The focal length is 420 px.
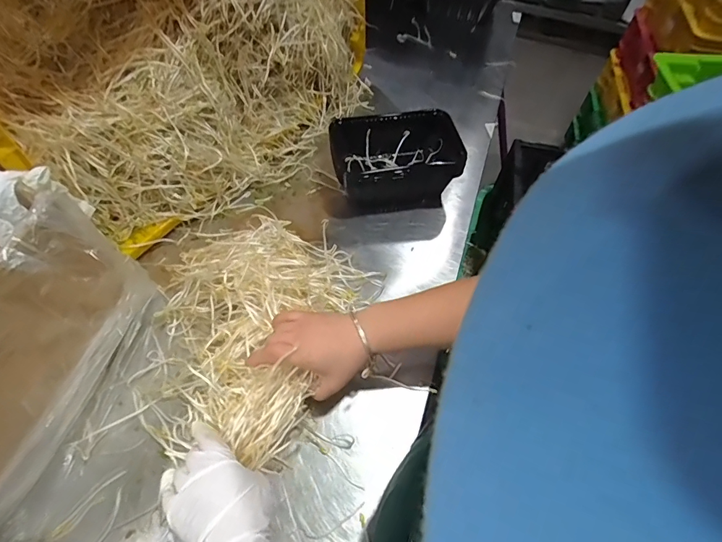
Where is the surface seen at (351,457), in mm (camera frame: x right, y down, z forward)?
(-10, 201, 450)

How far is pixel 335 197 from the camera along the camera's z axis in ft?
2.107

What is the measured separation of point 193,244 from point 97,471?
0.294 m

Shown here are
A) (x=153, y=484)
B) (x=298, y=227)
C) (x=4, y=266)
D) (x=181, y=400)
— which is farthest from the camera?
(x=298, y=227)

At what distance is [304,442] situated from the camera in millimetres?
452

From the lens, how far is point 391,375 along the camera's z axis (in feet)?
1.649

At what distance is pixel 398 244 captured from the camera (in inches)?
23.74

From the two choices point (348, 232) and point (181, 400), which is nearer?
point (181, 400)

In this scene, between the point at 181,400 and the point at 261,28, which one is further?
the point at 261,28

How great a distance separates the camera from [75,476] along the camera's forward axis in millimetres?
423

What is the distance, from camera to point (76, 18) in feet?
1.692

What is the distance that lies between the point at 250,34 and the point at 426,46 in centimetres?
44.0

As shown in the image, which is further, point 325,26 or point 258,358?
point 325,26

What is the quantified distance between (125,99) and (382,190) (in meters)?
0.362

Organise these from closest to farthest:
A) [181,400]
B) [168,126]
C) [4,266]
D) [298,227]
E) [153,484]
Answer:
[4,266], [153,484], [181,400], [168,126], [298,227]

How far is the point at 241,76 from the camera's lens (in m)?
0.622

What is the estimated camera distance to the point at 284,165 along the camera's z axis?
0.665 meters

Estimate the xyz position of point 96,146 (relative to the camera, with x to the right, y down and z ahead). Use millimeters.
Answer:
(-319, -150, 505)

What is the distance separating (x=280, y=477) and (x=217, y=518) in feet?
0.349

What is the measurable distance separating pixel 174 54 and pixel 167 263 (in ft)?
0.903

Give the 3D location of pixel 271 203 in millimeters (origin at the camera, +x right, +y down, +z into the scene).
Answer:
(-134, -100, 625)

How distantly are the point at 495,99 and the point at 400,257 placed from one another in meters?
0.418

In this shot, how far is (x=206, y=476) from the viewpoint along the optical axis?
1.172ft
